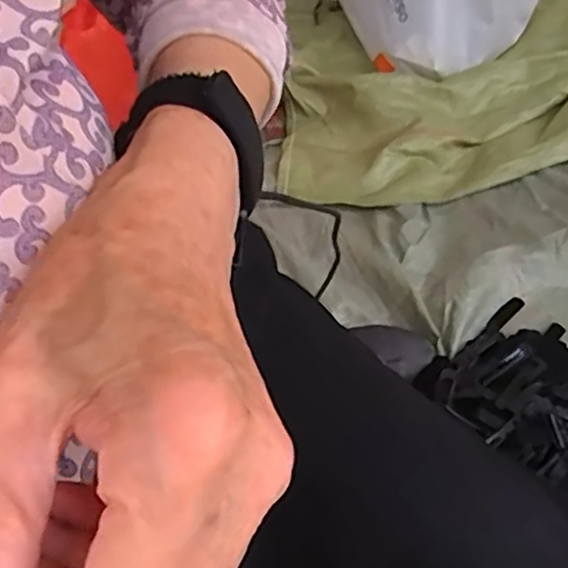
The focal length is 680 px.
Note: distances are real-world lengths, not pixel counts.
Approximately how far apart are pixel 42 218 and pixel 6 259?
0.017 metres

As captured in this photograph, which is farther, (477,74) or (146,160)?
(477,74)

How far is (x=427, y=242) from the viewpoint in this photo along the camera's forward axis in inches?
34.99

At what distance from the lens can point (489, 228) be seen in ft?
2.901

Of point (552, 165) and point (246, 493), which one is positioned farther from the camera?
point (552, 165)

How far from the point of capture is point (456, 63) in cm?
108.1

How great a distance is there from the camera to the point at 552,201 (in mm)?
907

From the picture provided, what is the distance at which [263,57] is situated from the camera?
0.946 ft

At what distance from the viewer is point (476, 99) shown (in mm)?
1010

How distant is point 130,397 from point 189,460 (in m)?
0.020

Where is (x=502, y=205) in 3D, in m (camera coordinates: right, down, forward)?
(0.298, -0.107, 0.903)

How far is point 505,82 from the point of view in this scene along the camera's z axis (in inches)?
40.51

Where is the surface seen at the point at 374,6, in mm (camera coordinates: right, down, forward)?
(142, -434, 1037)

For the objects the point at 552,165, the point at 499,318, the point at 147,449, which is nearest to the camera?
the point at 147,449

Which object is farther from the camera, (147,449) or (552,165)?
(552,165)

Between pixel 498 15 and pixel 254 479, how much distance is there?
105.6cm

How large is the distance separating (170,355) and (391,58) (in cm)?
97.6

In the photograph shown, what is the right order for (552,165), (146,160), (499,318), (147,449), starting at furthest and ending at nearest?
(552,165)
(499,318)
(146,160)
(147,449)

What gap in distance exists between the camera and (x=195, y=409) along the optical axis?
146mm

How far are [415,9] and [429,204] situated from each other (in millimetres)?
316

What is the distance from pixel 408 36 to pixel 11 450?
971 mm

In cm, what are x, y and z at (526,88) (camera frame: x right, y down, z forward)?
(37.5, -30.3, 101.3)

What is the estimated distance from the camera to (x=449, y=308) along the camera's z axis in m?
0.789
